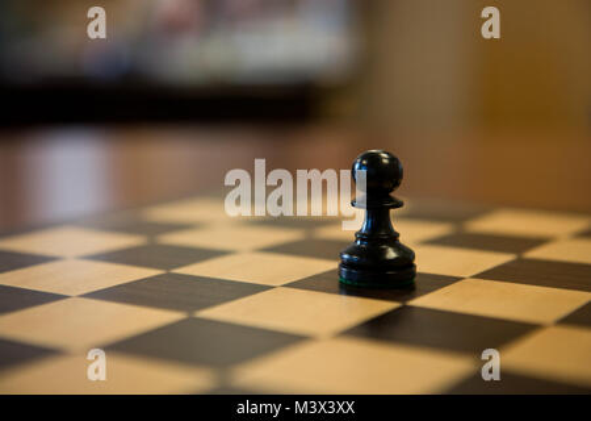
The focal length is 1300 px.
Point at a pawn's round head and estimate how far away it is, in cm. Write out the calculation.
Location: (378, 170)
Edges: (355, 159), (399, 182)
Size in pixels = sqrt((399 - 355)^2 + (182 - 159)^2) = 50 px
Physical size ≈ 1.8 cm
Distance = focal length * physical size / size in pixels = 1300 * 1.8 / 50 = 46.8 cm
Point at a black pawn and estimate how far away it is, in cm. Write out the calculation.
Location: (377, 229)
Edges: (377, 286), (378, 150)
Size in pixels = sqrt((378 - 377)^2 + (286 - 150)^2) = 136 px
Physical size ≈ 4.9 cm
Distance = focal length * physical size / size in pixels = 1300 * 4.9 / 136 = 46.8 cm
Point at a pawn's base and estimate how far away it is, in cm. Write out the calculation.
Location: (378, 276)
Edges: (339, 276), (414, 278)
Size in pixels = sqrt((414 - 339)^2 + (278 - 276)^2) = 75 px
Physical size ≈ 2.7 cm
Distance = focal length * physical size / size in pixels = 1300 * 2.7 / 75 = 46.8 cm
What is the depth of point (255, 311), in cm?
43.7
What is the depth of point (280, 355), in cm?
38.9
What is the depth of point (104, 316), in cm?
43.1
